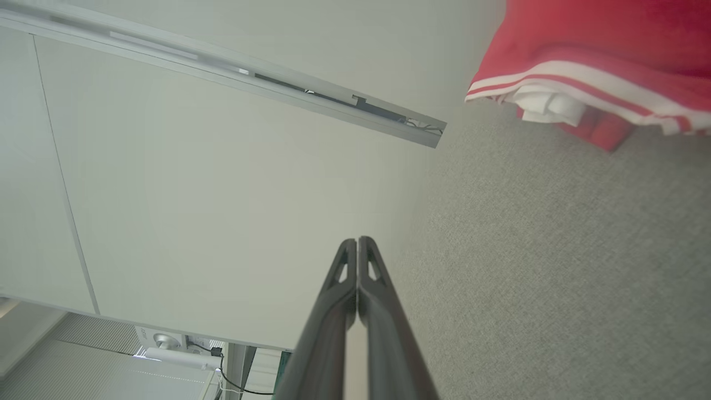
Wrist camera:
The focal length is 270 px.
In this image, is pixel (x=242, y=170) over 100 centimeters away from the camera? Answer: no
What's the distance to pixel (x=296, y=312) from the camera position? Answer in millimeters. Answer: 1048 millimeters
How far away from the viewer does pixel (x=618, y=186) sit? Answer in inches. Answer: 5.6 inches
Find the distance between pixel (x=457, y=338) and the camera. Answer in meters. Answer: 0.242 meters
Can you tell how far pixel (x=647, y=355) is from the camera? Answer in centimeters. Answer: 11.7 centimeters
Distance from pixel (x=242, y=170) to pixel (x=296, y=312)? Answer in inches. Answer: 22.7 inches
